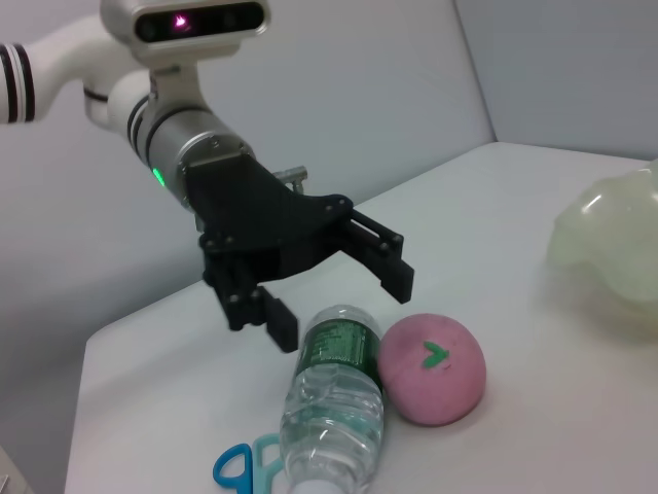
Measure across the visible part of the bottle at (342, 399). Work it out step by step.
Physical size ≈ 5.7 cm
Edge pixels: (286, 399), (381, 399)
Size in pixels = 381 - 286 = 95 px
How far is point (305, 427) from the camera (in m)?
0.340
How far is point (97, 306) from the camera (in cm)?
78.4
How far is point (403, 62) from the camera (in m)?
0.819
